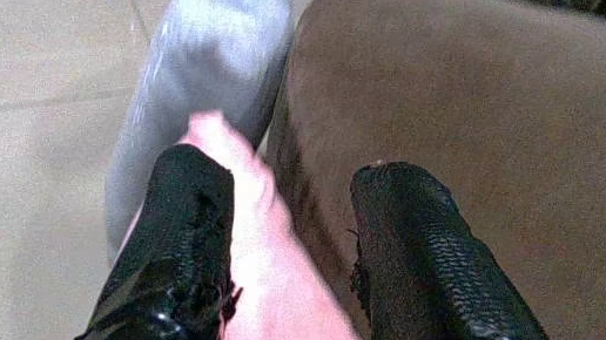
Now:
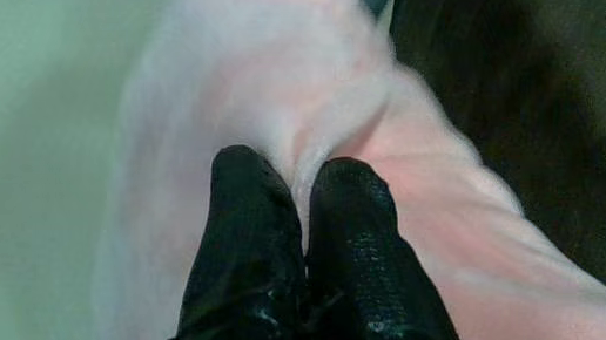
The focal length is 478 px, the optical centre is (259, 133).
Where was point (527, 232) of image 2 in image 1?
[267, 270]
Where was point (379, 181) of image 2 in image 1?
on the gripper
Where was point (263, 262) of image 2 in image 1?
on the gripper
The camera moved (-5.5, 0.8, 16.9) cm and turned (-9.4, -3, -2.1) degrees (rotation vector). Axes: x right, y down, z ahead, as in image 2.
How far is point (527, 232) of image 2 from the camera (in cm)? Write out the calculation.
In image 1: (267, 270)
Lens distortion: small
Corrected for the turn = (267, 270) rotated by (9.4, 3, 2.1) degrees = (288, 189)
Parallax in x = 288 - 527 = -239 px
Pixels from centre = 288 - 259 = 29 px
Depth = (focal length * move right - pixels from centre * move ahead) / parallax = (478 * (-5.5) - 29 * 16.9) / (-239) = (-2629 - 490.1) / (-239) = -3119.1 / (-239) = 13.1 cm
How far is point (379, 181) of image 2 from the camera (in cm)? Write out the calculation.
In image 1: it moves with the camera, so can't triangulate
Estimated depth ~ 8.1 cm
